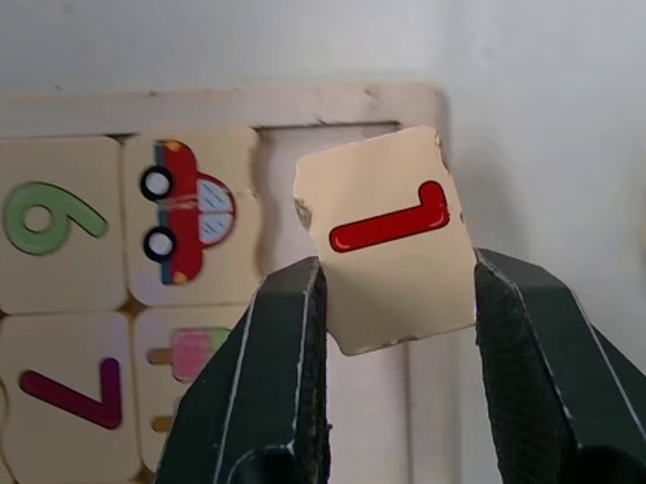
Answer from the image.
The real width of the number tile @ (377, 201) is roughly 2.4 cm.
